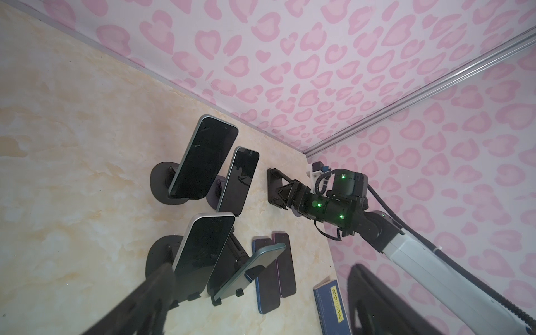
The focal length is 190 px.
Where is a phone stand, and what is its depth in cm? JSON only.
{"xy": [162, 173], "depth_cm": 36.3}
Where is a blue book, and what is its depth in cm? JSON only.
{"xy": [334, 320], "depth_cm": 57.9}
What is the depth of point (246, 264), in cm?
28.8
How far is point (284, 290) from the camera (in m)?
0.480
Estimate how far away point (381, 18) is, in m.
0.439
